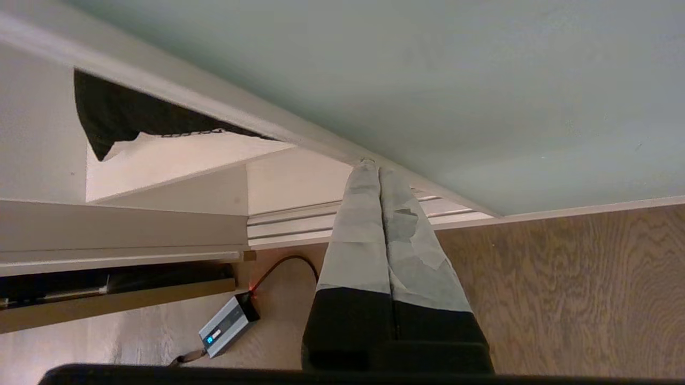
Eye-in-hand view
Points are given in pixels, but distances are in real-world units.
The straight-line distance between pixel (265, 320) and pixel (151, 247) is 0.461 meters.
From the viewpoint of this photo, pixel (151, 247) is 0.800 meters away.
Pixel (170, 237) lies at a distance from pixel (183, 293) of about 0.227 meters.
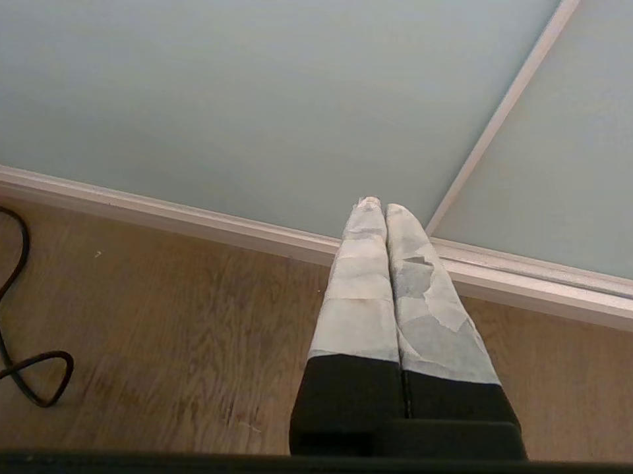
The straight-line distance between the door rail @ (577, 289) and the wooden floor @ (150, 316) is 0.711 meters.
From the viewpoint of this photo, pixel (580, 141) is 0.398 meters away.
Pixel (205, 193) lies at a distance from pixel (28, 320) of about 0.360 meters.
